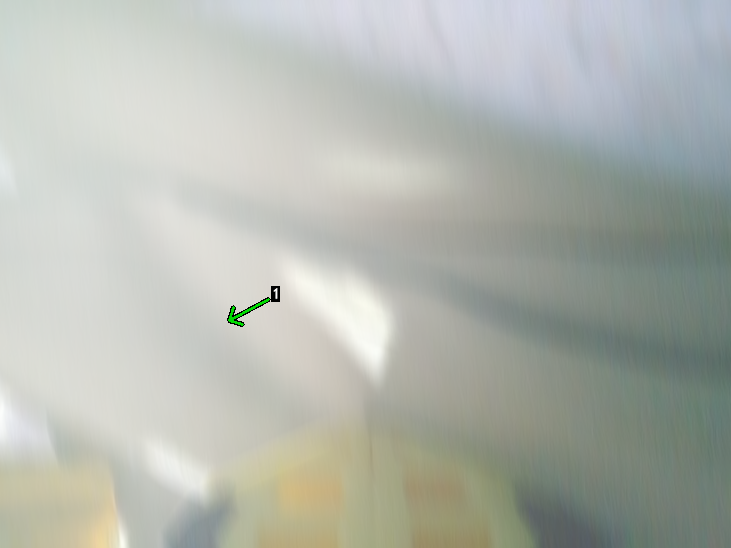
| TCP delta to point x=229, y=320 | Left by 0.037 meters / up by 0.012 meters / forward by 0.029 meters |
